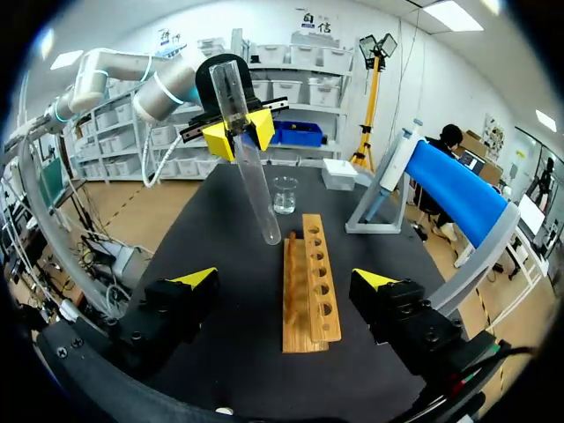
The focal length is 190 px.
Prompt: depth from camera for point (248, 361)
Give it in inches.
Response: 7.8 inches, roughly.

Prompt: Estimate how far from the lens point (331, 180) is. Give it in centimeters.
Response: It's 61.0 centimeters away.

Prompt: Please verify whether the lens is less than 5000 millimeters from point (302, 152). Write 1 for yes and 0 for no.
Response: 1

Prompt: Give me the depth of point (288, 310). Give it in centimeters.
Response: Close to 26.6 centimeters.

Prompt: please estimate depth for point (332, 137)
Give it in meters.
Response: 2.296 meters from the camera.

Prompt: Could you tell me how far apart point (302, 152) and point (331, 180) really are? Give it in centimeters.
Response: Roughly 173.9 centimeters in a straight line.

